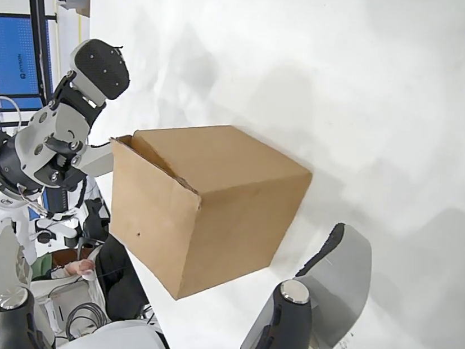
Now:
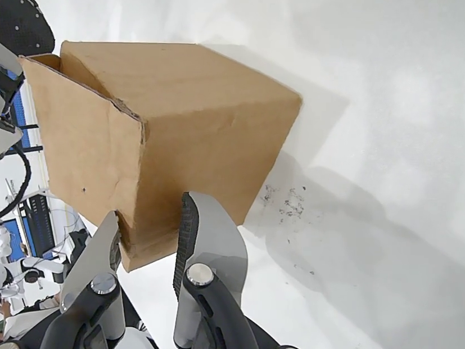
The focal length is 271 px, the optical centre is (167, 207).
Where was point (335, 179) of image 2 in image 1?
[379, 345]
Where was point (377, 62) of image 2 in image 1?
[441, 295]
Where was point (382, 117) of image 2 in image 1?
[431, 331]
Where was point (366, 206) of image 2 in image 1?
out of view
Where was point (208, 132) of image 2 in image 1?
moved
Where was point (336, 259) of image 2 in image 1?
out of view
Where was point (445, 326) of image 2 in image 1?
out of view
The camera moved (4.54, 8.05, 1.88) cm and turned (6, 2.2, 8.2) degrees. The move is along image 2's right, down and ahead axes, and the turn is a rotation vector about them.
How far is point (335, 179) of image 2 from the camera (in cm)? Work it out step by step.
Same point in image 1: (379, 345)
Lens distortion: too large to triangulate
Depth by eye ≈ 11.0 cm
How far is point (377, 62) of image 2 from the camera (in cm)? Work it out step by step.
Same point in image 1: (441, 295)
Lens distortion: too large to triangulate
Depth by eye ≈ 8.6 cm
